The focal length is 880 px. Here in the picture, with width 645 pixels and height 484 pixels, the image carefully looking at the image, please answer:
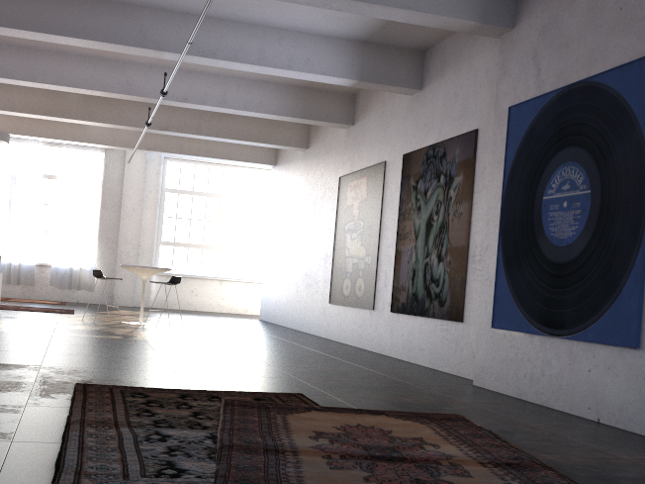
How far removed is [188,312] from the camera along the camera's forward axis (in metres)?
20.7

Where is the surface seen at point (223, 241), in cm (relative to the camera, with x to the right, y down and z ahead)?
(-253, -2, 2237)

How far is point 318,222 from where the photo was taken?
15723 millimetres

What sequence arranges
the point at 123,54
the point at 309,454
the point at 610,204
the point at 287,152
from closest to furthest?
the point at 309,454
the point at 610,204
the point at 123,54
the point at 287,152

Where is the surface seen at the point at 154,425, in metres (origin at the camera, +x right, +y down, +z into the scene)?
(-0.91, 0.99, 4.71)

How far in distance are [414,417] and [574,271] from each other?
208 centimetres

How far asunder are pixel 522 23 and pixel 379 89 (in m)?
3.37

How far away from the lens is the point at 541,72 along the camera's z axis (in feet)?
25.9

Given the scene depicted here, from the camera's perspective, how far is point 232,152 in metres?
19.4

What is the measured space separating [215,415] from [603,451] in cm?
232

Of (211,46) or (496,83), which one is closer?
(496,83)

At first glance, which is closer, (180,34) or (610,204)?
(610,204)

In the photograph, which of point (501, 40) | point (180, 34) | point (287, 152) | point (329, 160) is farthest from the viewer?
point (287, 152)

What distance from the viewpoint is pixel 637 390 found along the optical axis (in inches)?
240

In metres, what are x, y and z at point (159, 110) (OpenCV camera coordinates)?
(-2.99, -2.41, 16.19)

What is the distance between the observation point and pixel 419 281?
1077 cm

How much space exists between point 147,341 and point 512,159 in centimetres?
504

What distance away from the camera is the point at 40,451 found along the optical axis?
3894mm

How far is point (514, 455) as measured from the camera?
179 inches

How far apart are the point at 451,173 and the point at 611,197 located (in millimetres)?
3632

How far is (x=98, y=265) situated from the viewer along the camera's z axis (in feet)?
69.7

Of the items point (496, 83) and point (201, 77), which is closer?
point (496, 83)

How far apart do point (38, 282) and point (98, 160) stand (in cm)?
325
